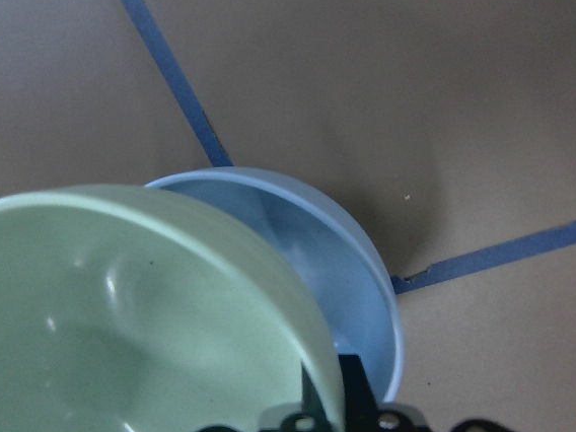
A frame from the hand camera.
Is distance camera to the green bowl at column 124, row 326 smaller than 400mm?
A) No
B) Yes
B
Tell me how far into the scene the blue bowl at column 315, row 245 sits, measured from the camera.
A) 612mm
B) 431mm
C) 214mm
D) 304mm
C
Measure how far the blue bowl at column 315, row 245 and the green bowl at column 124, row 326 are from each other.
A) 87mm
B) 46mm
A
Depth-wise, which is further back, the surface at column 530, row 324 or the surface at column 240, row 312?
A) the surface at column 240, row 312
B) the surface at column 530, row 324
B
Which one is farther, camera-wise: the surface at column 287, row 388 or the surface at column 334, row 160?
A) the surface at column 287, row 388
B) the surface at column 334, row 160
B
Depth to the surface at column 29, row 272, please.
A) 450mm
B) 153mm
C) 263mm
B
